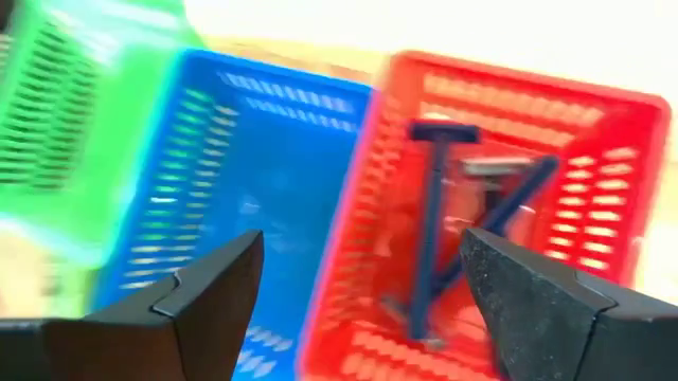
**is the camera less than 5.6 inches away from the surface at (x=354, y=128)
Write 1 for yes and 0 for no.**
0

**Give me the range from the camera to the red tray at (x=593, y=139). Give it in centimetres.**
16.4 centimetres

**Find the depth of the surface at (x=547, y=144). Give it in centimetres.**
18.3 centimetres

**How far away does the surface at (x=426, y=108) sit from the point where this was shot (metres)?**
0.188 metres

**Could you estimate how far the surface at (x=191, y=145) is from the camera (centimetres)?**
19.8 centimetres

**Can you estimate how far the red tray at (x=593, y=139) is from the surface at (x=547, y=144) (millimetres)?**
22 millimetres

